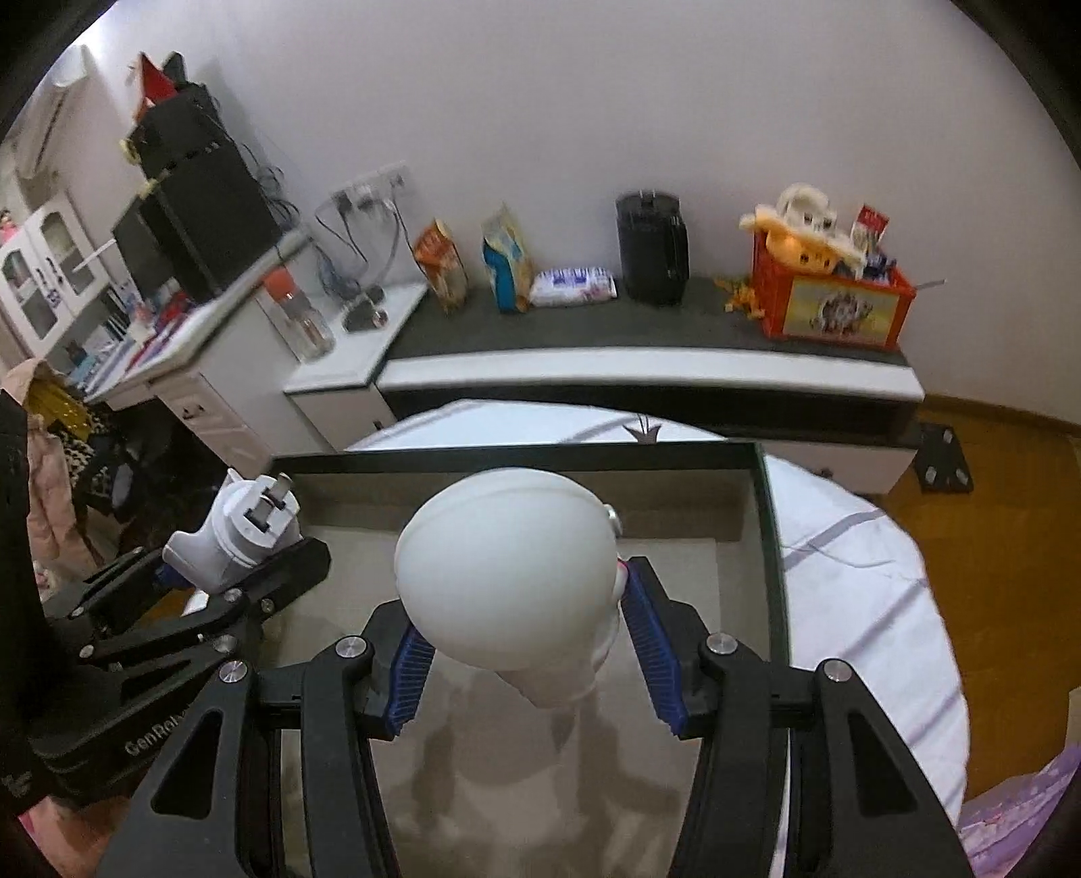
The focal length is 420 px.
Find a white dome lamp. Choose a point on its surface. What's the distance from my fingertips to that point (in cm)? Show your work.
Where the fingertips would meet: at (535, 578), depth ≈ 12.9 cm
White dome lamp: at (512, 577), depth ≈ 8.2 cm
Ahead = object depth - fingertip depth = 8.2 - 12.9 = -4.7 cm
Right of the fingertips ≈ -0.5 cm
Down from the fingertips ≈ -1.4 cm
Total distance = √(ahead² + right² + down²) = √((-4.7)² + (-0.5)² + (-1.4)²) = 4.9 cm
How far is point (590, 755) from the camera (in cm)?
14.9
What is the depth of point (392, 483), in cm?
22.6
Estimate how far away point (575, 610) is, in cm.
8.6
